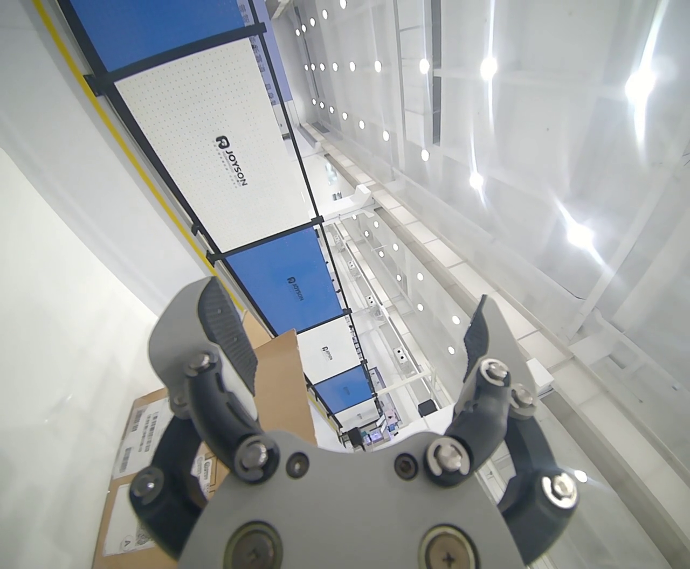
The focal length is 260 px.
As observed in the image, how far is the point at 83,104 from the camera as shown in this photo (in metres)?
1.364

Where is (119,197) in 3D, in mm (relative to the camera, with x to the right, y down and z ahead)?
(-1408, -529, 1480)

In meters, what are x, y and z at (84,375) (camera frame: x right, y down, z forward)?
(-0.361, 0.122, 0.323)

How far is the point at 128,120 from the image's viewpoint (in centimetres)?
168.8

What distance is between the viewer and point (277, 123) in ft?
6.524

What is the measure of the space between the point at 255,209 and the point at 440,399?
18.353 feet

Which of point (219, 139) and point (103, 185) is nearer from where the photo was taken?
point (103, 185)

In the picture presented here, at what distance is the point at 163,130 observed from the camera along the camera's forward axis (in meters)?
1.795

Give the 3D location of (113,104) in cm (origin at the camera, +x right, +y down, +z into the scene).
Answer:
(-162.7, -123.1, 160.8)

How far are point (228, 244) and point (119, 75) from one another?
1.406 metres

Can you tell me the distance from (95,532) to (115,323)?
0.283m

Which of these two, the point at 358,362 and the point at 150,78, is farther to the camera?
the point at 358,362

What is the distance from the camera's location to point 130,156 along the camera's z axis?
1.712 meters

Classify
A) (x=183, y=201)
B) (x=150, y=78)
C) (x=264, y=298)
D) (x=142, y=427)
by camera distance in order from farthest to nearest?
(x=264, y=298)
(x=183, y=201)
(x=150, y=78)
(x=142, y=427)

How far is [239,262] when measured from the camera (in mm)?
2619

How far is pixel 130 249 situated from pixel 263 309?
174.4 centimetres

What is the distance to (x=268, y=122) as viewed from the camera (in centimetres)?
195.5

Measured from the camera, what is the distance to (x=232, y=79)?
1.731 meters

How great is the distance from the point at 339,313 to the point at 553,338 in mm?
5357

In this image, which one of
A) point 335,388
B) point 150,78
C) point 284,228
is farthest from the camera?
point 335,388

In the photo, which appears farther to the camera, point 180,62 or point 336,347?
point 336,347

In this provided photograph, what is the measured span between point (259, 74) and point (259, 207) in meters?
0.995

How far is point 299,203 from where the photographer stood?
2432 millimetres
